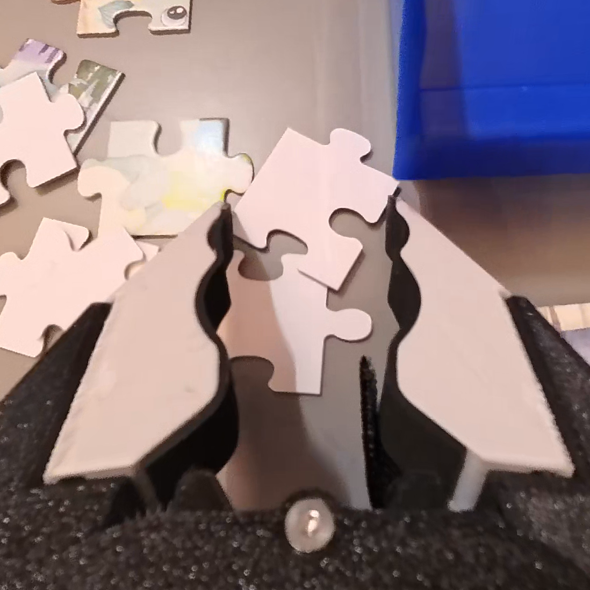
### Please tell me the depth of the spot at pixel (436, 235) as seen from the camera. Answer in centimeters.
11.0 cm.

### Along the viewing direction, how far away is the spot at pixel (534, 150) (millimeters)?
106 mm.

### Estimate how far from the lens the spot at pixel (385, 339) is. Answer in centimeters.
14.4 cm.

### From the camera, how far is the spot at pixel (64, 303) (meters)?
0.156 m.

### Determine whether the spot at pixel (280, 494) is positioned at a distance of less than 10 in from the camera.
Yes.

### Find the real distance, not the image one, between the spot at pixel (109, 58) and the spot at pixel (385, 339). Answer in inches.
6.1 in.

